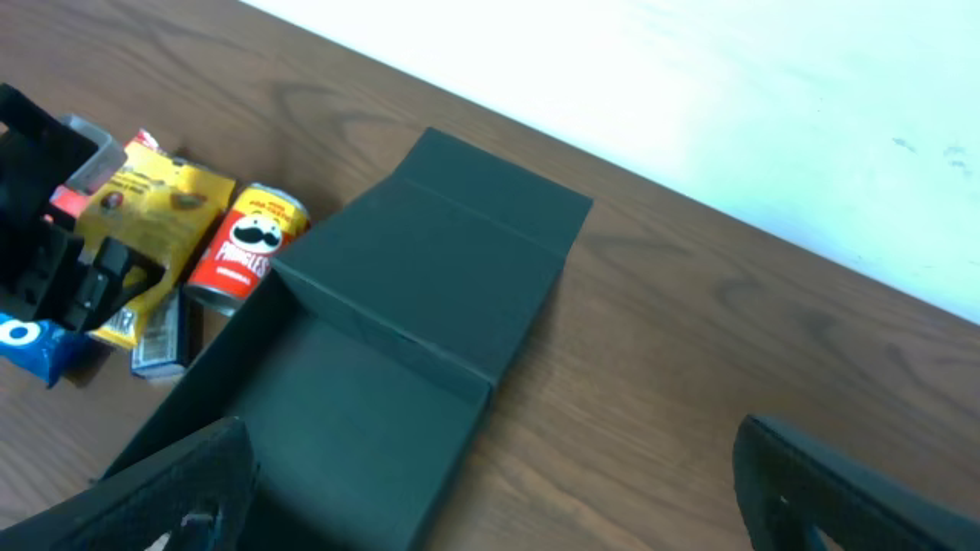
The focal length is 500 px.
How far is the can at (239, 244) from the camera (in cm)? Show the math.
True size ≈ 5.5 cm
Opposite edges: (219, 227), (269, 270)
Apparent size = √((269 − 219)² + (270 − 227)²) = 66 px
Distance = focal length × true size ÷ apparent size = 500 × 5.5 ÷ 66 = 41.7 cm
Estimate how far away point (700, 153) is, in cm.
50.5
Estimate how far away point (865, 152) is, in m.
0.43
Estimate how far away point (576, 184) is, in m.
0.54
